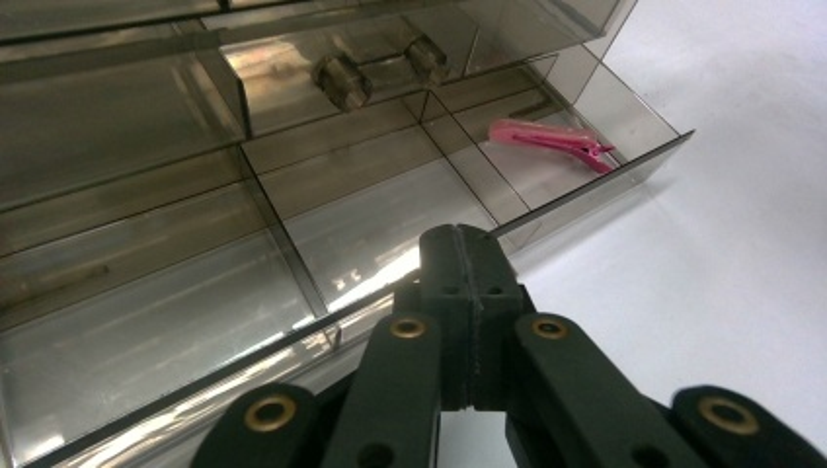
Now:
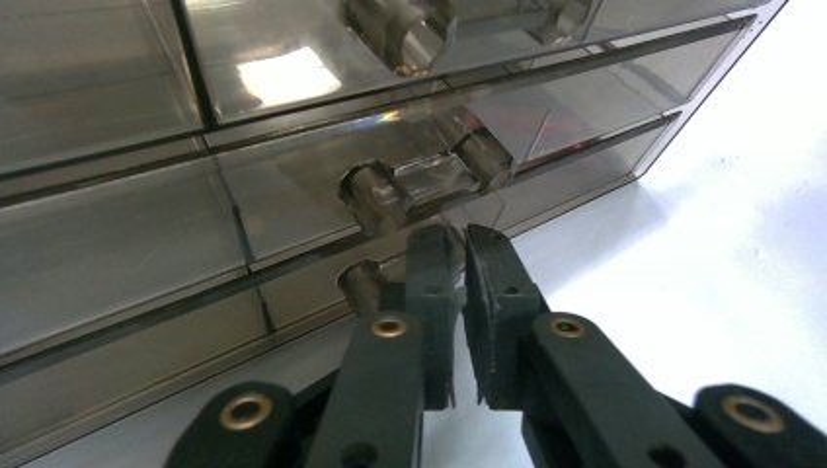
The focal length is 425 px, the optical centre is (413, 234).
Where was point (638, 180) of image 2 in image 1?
[571, 107]
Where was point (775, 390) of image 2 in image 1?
[666, 262]
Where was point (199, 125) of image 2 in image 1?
[214, 7]
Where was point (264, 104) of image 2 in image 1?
out of view
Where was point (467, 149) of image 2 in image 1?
[413, 52]
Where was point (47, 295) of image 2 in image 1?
[102, 143]
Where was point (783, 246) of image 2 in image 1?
[685, 160]
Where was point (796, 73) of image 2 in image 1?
[713, 23]
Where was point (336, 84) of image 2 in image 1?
out of view
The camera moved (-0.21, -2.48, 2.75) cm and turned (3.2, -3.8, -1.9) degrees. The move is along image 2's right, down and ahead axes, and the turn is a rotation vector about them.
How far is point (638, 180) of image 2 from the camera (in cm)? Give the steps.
Same point in image 1: (571, 107)
Lens distortion: small
Without the rotation = (571, 107) rotated by (-3.2, 3.8, 1.9) degrees = (605, 135)
Disparity in y = 135 − 180 = -45 px
Pixels from centre = 135 − 234 = -99 px
Depth = (focal length × move down − pixels from centre × move ahead) / disparity = (425 × (-2.48) − (-99) × 2.75) / (-45) = (-1054 − (-272.25)) / (-45) = -781.75 / (-45) = 17.4 cm
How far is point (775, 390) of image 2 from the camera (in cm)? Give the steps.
Same point in image 1: (666, 262)
Lens distortion: small
Without the rotation = (666, 262) rotated by (-3.2, 3.8, 1.9) degrees = (706, 297)
Disparity in y = 297 − 390 = -93 px
Pixels from centre = 297 − 234 = 63 px
Depth = (focal length × move down − pixels from centre × move ahead) / disparity = (425 × (-2.48) − 63 × 2.75) / (-93) = (-1054 − 173.25) / (-93) = -1227.25 / (-93) = 13.2 cm
